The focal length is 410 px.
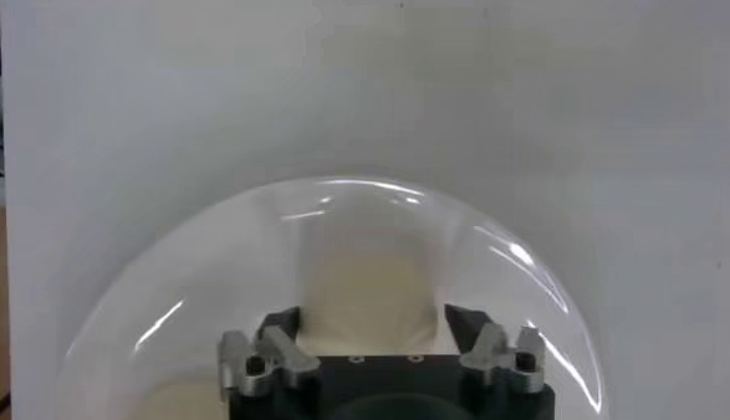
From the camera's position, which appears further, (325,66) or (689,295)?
(689,295)

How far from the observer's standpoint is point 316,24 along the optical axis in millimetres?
239

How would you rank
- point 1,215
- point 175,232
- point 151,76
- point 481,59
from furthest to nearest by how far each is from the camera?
point 1,215 → point 481,59 → point 151,76 → point 175,232

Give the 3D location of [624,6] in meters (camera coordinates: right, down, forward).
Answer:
(0.163, -0.127, 0.262)

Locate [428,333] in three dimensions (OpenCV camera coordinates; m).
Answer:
(0.037, 0.073, 0.241)

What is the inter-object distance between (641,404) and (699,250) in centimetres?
10.9

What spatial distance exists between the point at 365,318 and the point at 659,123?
0.23 m

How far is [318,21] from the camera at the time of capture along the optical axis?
9.43 inches

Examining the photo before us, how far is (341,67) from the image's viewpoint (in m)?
0.24

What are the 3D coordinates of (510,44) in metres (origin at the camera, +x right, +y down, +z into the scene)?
(0.088, -0.101, 0.253)

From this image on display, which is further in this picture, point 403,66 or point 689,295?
point 689,295

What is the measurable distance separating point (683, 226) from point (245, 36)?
11.80 inches

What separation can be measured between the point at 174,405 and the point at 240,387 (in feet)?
0.37

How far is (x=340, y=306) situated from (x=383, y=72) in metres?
0.14

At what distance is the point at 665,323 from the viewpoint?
26.9cm

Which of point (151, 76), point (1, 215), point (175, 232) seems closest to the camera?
point (175, 232)

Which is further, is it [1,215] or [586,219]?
[1,215]

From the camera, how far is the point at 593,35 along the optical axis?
0.852 feet

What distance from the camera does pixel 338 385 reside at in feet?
0.47

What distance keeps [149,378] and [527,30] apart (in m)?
0.30

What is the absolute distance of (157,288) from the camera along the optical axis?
0.21m

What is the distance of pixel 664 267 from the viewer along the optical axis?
0.880 ft

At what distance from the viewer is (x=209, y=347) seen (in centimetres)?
22.6
